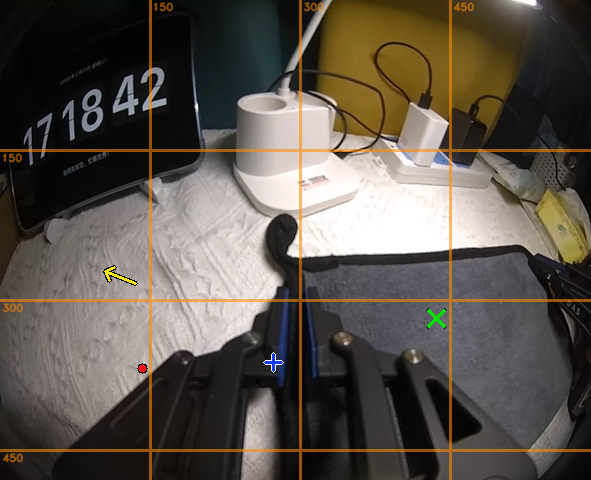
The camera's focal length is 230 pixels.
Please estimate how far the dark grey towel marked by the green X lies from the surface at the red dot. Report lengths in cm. 18.4 centimetres
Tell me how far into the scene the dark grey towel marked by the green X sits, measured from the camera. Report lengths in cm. 12.1 centimetres
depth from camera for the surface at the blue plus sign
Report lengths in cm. 6.7 centimetres
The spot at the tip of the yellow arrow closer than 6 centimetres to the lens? nope
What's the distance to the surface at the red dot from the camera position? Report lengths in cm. 9.2 centimetres
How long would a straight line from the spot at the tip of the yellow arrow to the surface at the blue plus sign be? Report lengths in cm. 15.0 centimetres
